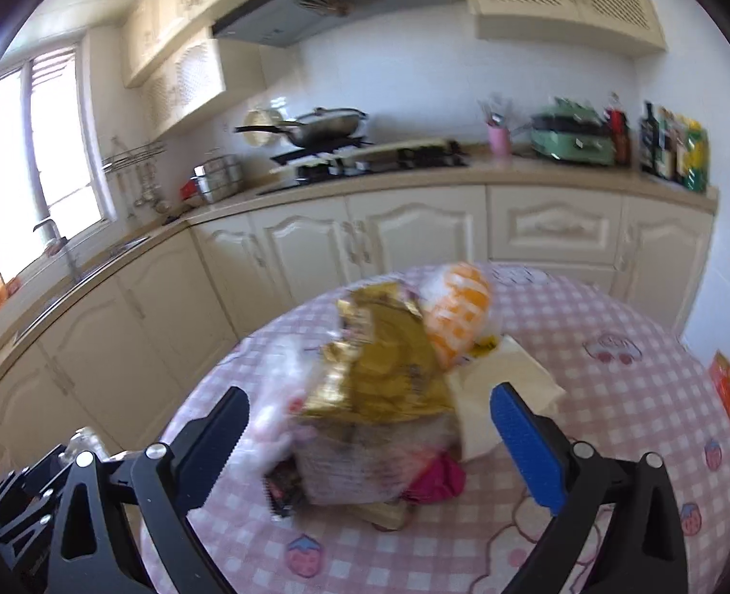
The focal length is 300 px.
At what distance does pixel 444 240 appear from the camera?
0.81 metres

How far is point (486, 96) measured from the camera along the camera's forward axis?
947 mm

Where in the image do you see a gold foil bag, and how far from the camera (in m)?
(380, 363), 0.150 m

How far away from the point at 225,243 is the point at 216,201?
46.2cm

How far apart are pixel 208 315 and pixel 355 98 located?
1237 millimetres

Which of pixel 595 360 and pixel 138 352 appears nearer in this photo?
pixel 595 360

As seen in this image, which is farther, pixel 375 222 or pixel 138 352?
pixel 138 352

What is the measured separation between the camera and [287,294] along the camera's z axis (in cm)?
115.7

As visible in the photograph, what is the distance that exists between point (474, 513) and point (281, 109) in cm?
167.7

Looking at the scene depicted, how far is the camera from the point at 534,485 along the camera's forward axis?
0.222 feet

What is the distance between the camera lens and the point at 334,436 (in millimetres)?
135

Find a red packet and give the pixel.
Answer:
(728, 391)

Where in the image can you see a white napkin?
(515, 382)

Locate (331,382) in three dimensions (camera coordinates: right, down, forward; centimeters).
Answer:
(-1.7, 4.3, 14.4)

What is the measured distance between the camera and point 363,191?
0.81 m

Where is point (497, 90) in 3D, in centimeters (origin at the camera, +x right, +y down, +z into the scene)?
(54.3, -85.7, 91.2)

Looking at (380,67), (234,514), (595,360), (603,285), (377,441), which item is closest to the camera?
(377,441)

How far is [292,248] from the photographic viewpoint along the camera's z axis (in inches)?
39.99

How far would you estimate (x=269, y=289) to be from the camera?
1.18 meters

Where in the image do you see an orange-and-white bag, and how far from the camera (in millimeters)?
(462, 305), 232 millimeters

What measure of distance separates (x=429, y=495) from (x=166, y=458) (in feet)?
0.48
